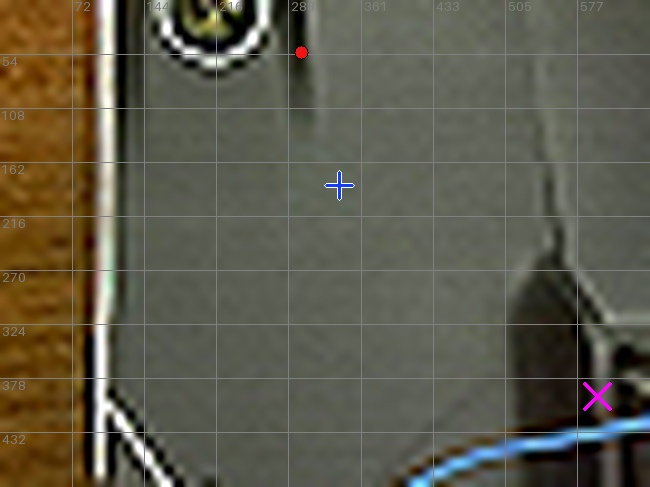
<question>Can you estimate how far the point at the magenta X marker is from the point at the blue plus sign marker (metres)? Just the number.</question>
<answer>0.16</answer>
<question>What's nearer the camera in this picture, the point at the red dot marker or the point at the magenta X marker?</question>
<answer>point at the magenta X marker</answer>
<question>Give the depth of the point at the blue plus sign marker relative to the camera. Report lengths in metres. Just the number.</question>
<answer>0.45</answer>
